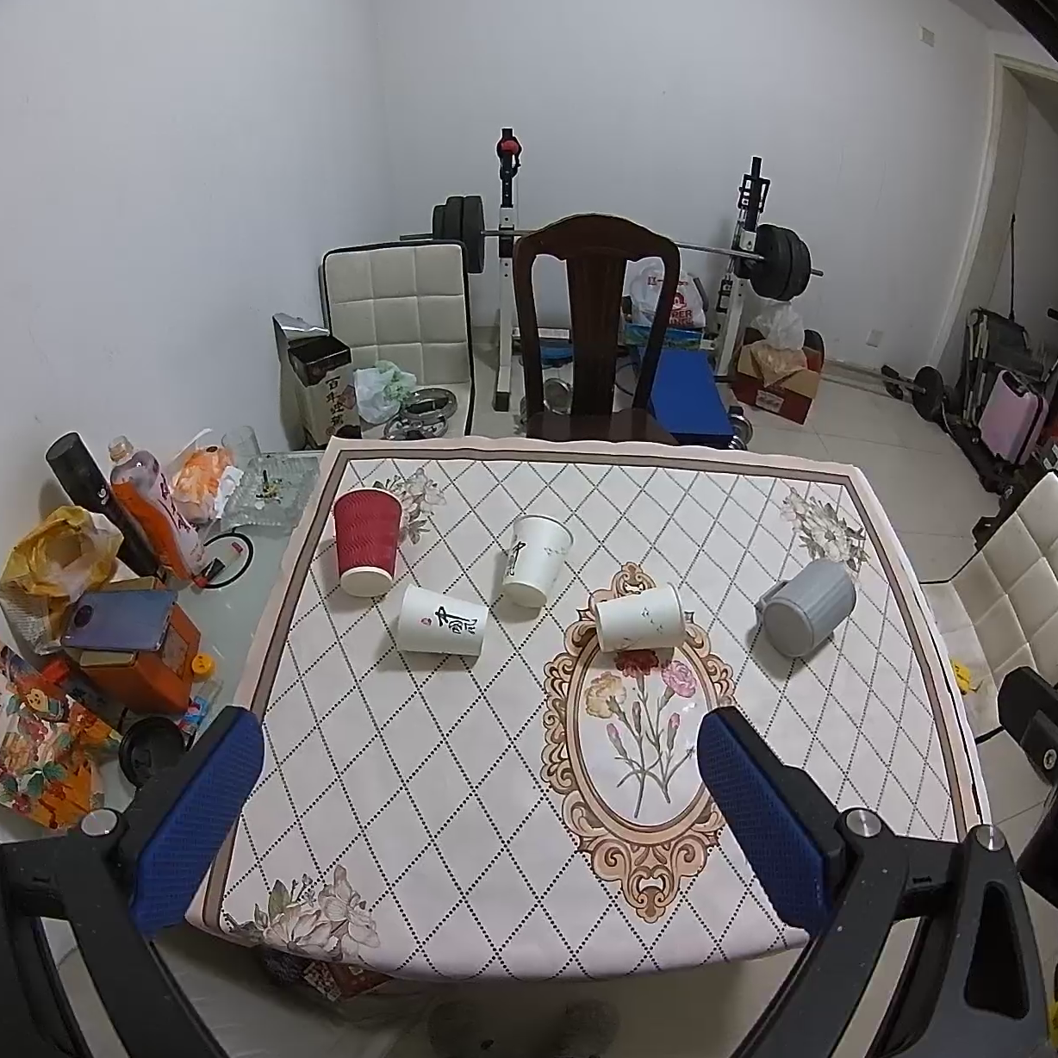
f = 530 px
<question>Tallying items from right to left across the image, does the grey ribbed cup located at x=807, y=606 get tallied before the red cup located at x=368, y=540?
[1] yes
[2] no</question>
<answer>1</answer>
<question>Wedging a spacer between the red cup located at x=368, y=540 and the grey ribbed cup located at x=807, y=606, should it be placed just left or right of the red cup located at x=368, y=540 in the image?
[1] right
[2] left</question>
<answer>1</answer>
